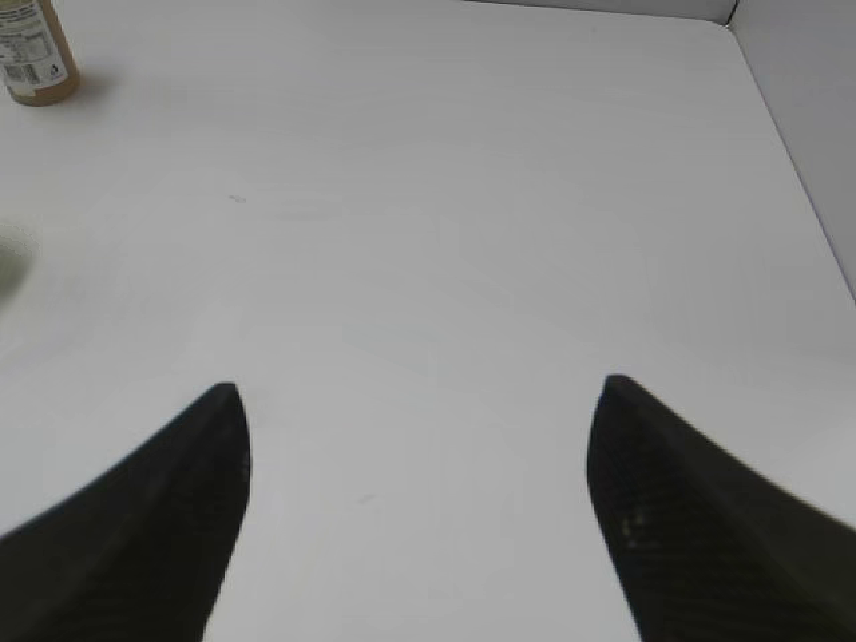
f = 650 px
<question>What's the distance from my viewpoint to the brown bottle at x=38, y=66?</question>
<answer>I'd estimate 0.460 m.</answer>
